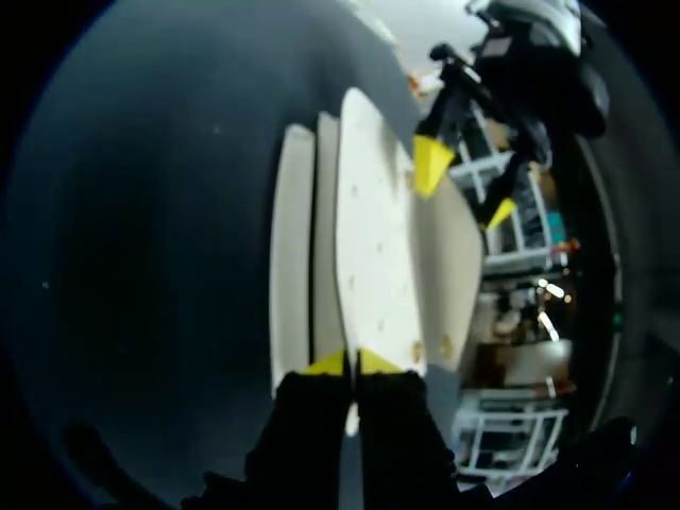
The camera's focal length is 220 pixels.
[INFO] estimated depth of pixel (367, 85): 281 mm.
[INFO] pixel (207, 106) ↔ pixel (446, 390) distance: 514 mm.
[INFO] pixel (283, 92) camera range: 149 mm.
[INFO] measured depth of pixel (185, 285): 89 mm.
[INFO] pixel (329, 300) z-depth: 142 mm.
